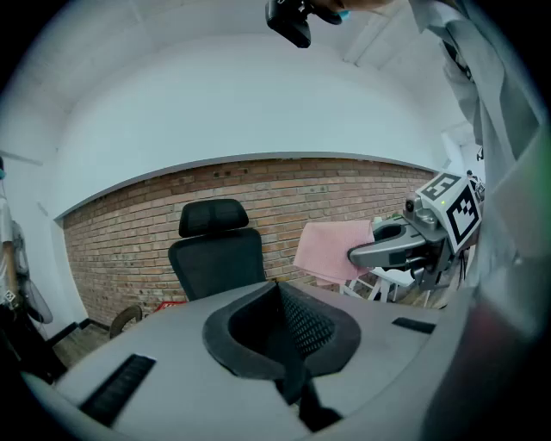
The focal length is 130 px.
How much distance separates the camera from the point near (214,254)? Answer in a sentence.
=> Looking through the camera, the point near (214,254) is about 678 mm away.
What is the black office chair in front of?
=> A brick wall.
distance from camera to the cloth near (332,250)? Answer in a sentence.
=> The range from the camera to the cloth near (332,250) is 187 mm.
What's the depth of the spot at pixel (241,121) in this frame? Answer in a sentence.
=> The spot at pixel (241,121) is at a depth of 667 mm.
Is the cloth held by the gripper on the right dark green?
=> No, it's pink.
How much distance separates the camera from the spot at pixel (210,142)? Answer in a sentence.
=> The scene depth at the spot at pixel (210,142) is 650 mm.
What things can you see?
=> I can see a black office chair, a pink cloth, a gripper with black-and-white markers, a pale table, a black mesh object and a brick wall.
